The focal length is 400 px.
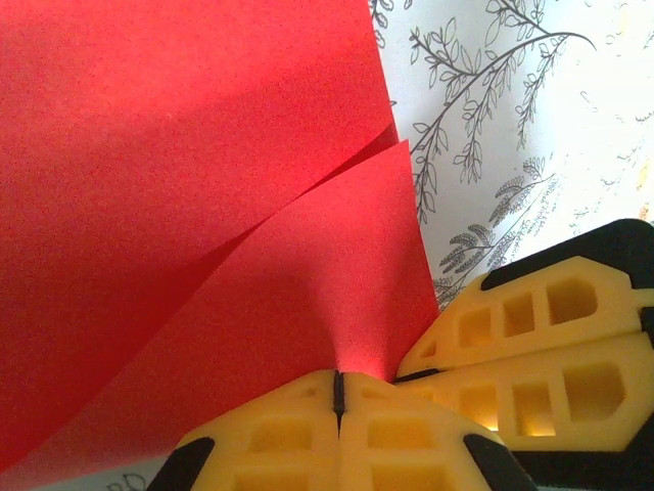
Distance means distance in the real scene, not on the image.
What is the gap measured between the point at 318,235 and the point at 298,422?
0.04 metres

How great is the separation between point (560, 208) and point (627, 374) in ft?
0.37

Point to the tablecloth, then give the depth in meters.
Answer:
(531, 124), 0.132 meters

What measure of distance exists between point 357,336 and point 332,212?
3.2cm

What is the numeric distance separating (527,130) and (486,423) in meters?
0.09

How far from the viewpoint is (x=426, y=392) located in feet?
0.32

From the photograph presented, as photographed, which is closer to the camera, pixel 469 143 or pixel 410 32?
pixel 410 32

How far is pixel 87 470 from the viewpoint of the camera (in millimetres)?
61

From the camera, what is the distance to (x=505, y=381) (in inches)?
3.27

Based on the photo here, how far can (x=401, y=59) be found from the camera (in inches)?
3.43

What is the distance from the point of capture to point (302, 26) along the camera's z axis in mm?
69

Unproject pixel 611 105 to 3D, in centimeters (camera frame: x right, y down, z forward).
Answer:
(12.5, -6.2, 17.5)

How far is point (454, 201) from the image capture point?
0.368 ft

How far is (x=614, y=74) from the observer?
169 mm

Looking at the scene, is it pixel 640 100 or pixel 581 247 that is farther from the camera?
pixel 640 100

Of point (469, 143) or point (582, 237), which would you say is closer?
point (582, 237)

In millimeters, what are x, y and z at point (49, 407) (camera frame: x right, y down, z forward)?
(-39, 23, 55)

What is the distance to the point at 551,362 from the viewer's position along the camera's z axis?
0.08 m
